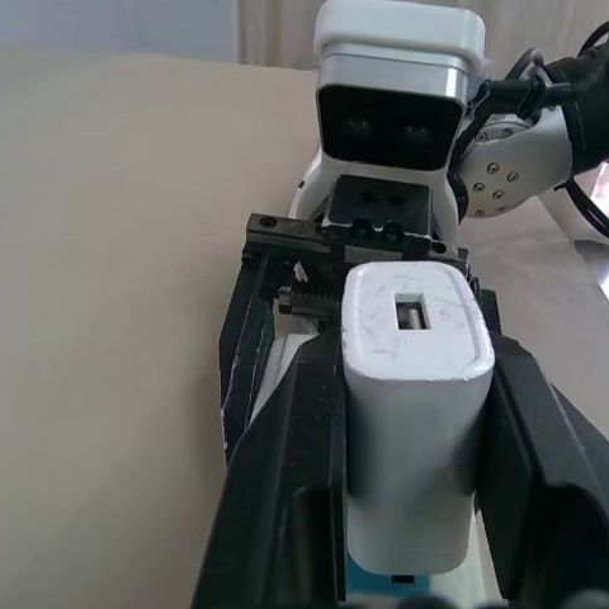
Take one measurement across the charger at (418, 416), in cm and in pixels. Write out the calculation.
Physical size ≈ 5.6 cm
Opposite edges: (418, 261), (418, 574)
Apparent size = 574 − 261 = 313 px
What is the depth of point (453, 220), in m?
0.187
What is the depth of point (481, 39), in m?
0.132
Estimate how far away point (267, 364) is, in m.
0.149
